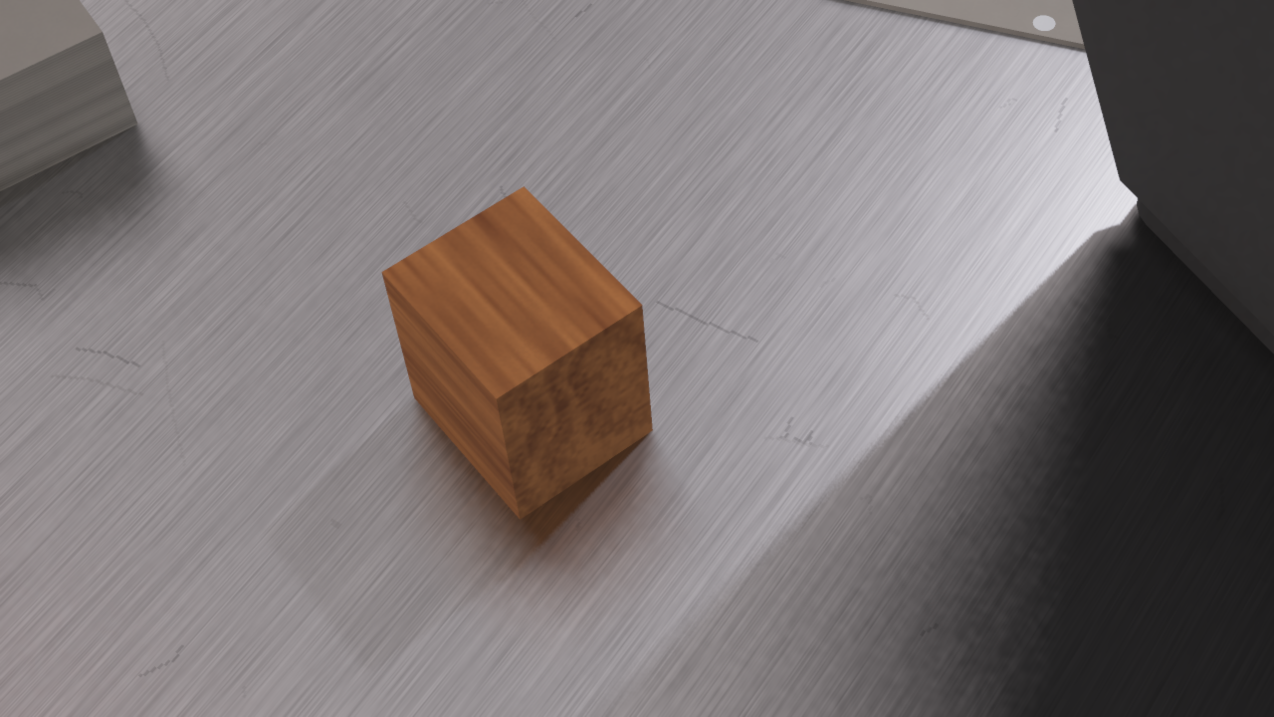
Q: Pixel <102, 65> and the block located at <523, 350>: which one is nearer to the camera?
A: The block located at <523, 350>
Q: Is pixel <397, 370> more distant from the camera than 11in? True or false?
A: True
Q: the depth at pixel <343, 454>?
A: About 15.0in
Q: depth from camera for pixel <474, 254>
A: About 14.0in
